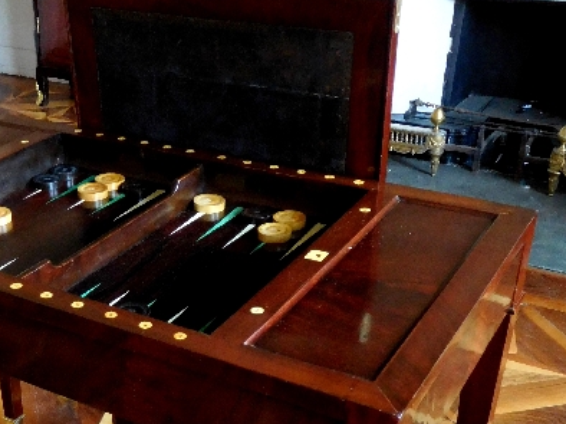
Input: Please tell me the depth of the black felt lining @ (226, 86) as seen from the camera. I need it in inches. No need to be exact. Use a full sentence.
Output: The camera sees the black felt lining @ (226, 86) at a depth of 105 inches.
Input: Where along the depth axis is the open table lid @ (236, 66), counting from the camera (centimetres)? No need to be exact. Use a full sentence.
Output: From the viewpoint of this photo, the open table lid @ (236, 66) is 264 centimetres away.
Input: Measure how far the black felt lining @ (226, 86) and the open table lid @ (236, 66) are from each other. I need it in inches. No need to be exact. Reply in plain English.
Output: Straight-line distance, the black felt lining @ (226, 86) to the open table lid @ (236, 66): 2 inches.
